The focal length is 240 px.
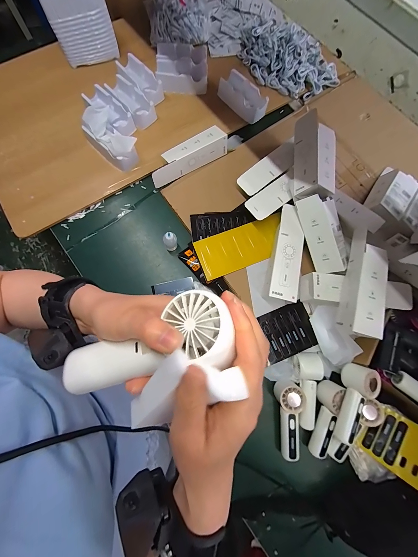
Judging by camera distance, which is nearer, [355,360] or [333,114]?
[355,360]

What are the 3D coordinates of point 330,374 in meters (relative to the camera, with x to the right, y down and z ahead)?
(0.291, 0.224, 0.629)

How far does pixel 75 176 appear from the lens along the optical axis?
2.042ft

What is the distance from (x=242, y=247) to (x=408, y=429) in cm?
51.5

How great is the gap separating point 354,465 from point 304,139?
77.4 centimetres

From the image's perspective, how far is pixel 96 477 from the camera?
24.8 centimetres

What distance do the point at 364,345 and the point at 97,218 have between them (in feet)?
2.46

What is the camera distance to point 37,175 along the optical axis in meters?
0.61

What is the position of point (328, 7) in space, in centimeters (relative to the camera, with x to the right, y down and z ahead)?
(12.0, -27.8, 21.8)

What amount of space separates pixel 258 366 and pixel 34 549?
200mm

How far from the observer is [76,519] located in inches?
8.31

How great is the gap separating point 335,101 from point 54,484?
108.4 cm

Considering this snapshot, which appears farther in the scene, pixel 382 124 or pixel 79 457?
pixel 382 124

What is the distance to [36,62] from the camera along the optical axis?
0.65 meters

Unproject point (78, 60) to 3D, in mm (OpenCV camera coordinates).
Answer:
(-414, -696, 639)

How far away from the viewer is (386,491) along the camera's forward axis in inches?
21.87

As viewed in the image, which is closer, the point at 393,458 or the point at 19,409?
the point at 19,409

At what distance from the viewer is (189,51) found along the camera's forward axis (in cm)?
67.3

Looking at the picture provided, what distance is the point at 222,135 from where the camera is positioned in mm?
616

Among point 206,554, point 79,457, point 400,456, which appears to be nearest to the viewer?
point 206,554

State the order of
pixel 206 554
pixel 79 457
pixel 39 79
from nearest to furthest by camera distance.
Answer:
pixel 206 554 → pixel 79 457 → pixel 39 79

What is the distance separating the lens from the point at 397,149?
29.65 inches

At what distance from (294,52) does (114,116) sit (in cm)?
61.7
